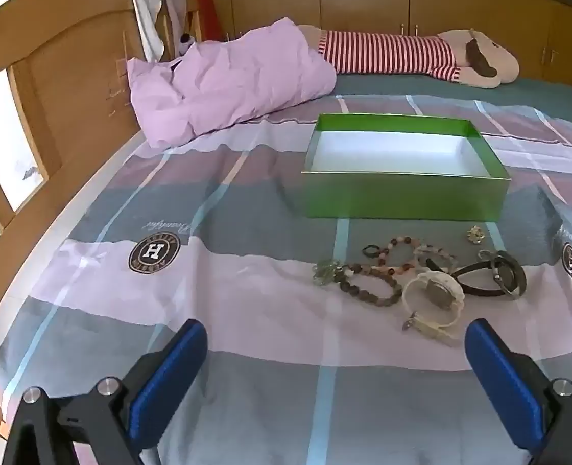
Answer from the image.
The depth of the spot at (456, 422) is 19.4cm.
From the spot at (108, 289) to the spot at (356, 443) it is 34.2cm.
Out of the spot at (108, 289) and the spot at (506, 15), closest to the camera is the spot at (108, 289).
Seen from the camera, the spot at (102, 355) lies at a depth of 28.9cm.
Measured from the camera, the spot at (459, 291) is 26.3cm away.
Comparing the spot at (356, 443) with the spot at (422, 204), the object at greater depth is the spot at (422, 204).
